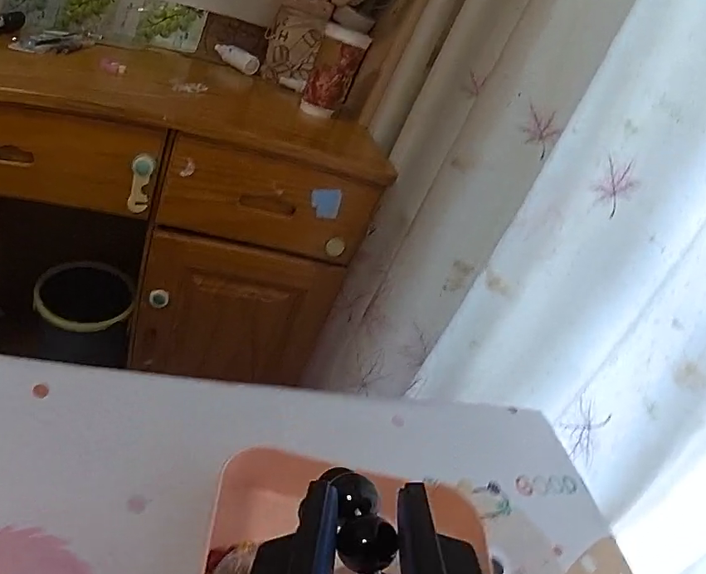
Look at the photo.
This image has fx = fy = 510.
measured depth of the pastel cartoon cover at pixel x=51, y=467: 27 cm
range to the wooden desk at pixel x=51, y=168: 66 cm
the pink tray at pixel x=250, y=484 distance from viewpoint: 31 cm
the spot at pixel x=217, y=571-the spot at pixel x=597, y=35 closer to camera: The spot at pixel x=217, y=571
